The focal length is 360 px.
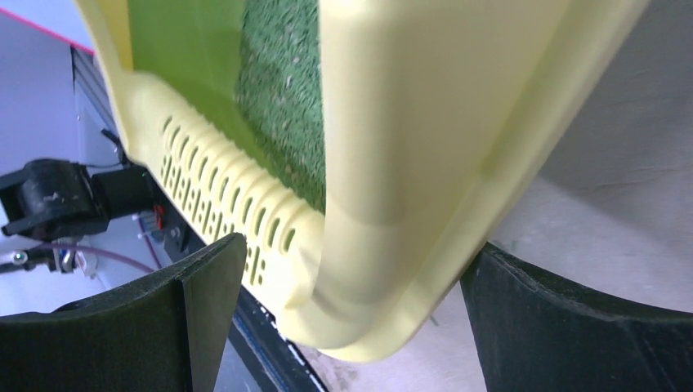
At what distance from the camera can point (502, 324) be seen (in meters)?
0.102

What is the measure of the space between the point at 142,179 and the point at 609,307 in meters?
0.514

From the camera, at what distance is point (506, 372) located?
10.0 centimetres

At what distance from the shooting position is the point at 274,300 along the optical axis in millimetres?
175

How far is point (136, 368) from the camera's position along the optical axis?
75 millimetres

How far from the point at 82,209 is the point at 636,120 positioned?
1.608 ft

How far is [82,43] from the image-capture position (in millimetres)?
402

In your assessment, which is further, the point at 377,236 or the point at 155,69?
the point at 155,69

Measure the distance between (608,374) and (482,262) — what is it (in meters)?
0.057

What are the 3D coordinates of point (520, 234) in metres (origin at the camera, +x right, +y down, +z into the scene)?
(0.088, 0.017, 0.186)

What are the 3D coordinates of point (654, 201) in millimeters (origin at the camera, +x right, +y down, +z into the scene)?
(126, 0, 147)

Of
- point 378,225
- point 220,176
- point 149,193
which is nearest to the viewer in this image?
point 378,225

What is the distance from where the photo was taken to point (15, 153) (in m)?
0.634

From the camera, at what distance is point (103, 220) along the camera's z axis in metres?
0.422

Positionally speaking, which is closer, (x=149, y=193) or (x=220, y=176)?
(x=220, y=176)

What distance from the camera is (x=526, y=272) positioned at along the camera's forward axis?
0.318 feet

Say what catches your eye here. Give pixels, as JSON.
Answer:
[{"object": "litter box", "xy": [391, 163]}]

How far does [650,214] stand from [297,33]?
21.7 cm
